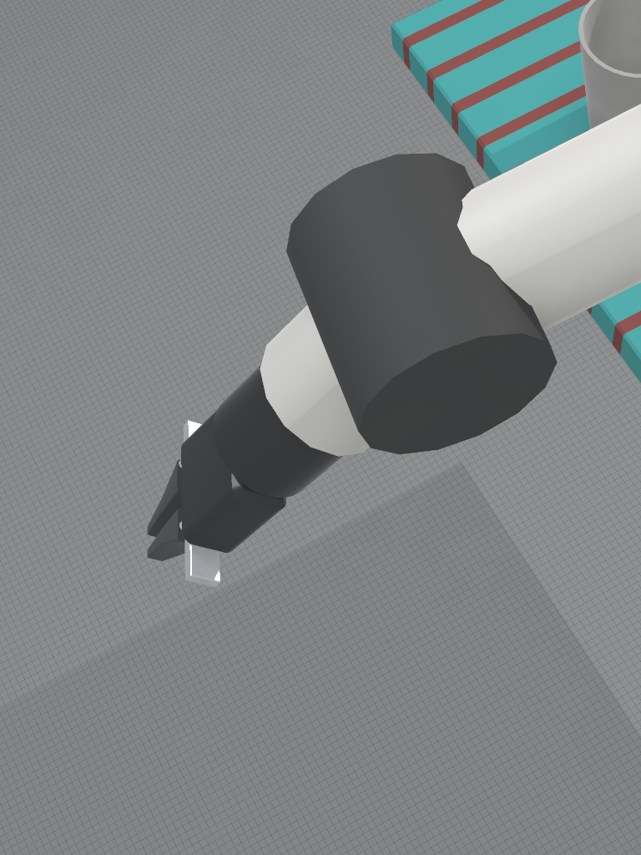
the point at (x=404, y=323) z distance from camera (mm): 576
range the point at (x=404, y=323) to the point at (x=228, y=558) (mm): 1373
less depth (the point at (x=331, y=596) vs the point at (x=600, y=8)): point at (x=600, y=8)
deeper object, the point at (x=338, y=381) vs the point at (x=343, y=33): point at (x=343, y=33)
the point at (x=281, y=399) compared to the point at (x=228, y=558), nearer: point at (x=281, y=399)
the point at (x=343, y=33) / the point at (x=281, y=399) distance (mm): 1735
